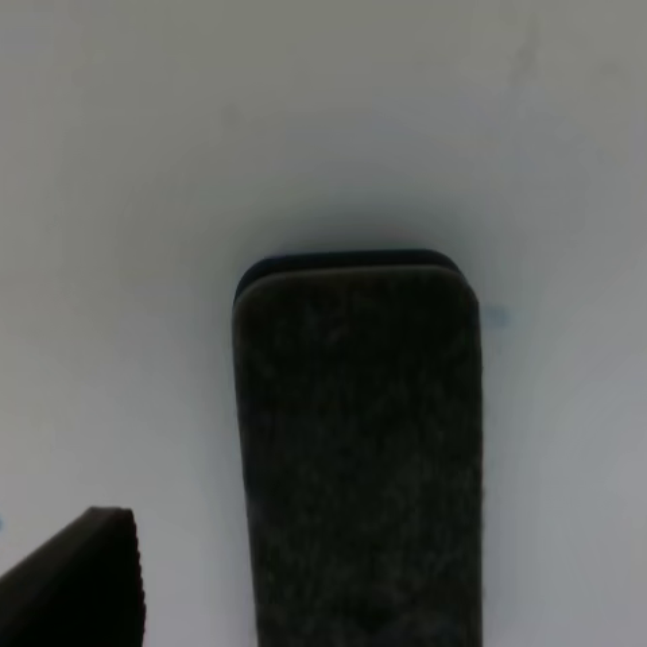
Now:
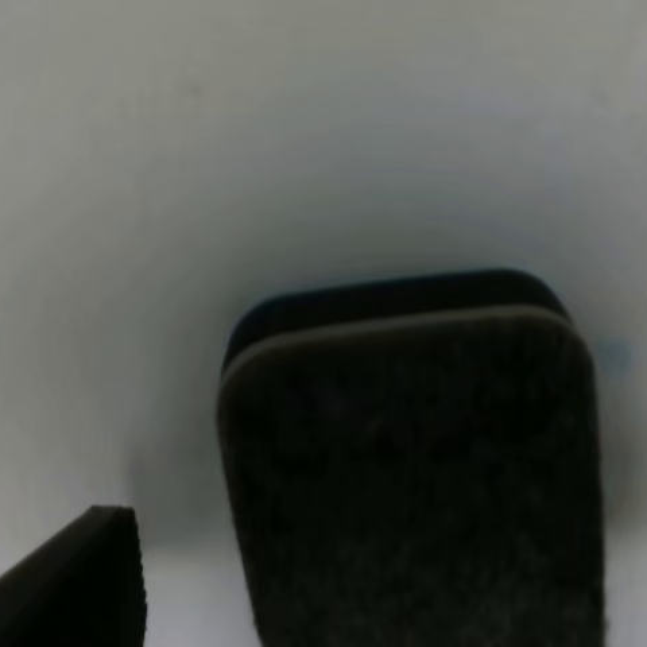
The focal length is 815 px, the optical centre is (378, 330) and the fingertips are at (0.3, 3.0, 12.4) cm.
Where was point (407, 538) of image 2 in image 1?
[352, 417]
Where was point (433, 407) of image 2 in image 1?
[372, 324]
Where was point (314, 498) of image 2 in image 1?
[293, 383]
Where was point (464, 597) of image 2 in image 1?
[387, 465]
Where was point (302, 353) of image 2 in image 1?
[292, 281]
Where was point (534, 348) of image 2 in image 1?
[441, 291]
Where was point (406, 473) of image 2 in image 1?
[353, 369]
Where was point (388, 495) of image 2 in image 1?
[341, 384]
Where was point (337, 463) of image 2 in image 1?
[309, 358]
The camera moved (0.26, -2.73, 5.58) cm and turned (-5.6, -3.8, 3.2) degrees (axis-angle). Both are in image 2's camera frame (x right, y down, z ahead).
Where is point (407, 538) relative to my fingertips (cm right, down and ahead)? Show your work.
Match in image 1: (352, 417)
Lens distortion: small
Without the rotation = (352, 417) rotated by (5.6, 3.8, -3.2) degrees = (409, 337)
Disparity in y = 337 − 538 = -201 px
Pixels from centre = 337 − 330 = 7 px
Depth = (focal length × move down − pixels from centre × move ahead) ÷ disparity = (815 × (-2.73) − 7 × 5.58) ÷ (-201) = (-2224.95 − 39.06) ÷ (-201) = -2264.01 ÷ (-201) = 11.3 cm
Right of the camera = (x − centre x) × depth ÷ focal length = (407 − 378) × 11.3 ÷ 815 = 0.4 cm
Down from the camera = (y − centre y) × depth ÷ focal length = (538 − 330) × 11.3 ÷ 815 = 2.9 cm
From the fingertips = (right, down, depth) − fingertips = (0.4, 2.9, 11.3) − (0.3, 3.0, 12.4) = (0.1, -0.1, -1.1) cm
Between the fingers? yes
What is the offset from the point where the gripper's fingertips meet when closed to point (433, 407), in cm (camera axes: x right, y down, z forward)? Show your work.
Match in image 1: (372, 324)
Lens distortion: small
Without the rotation = (372, 324) rotated by (5.6, 3.8, -3.2) degrees = (424, 243)
Disparity in y = 243 − 407 = -164 px
Pixels from centre = 243 − 330 = -87 px
Depth = (focal length × move down − pixels from centre × move ahead) ÷ disparity = (815 × (-2.73) − (-87) × 5.58) ÷ (-164) = (-2224.95 − (-485.46)) ÷ (-164) = -1739.49 ÷ (-164) = 10.6 cm
Right of the camera = (x − centre x) × depth ÷ focal length = (433 − 378) × 10.6 ÷ 815 = 0.7 cm
Down from the camera = (y − centre y) × depth ÷ focal length = (407 − 330) × 10.6 ÷ 815 = 1.0 cm
From the fingertips = (right, down, depth) − fingertips = (0.7, 1.0, 10.6) − (0.3, 3.0, 12.4) = (0.4, -2.0, -1.8) cm
Between the fingers? no
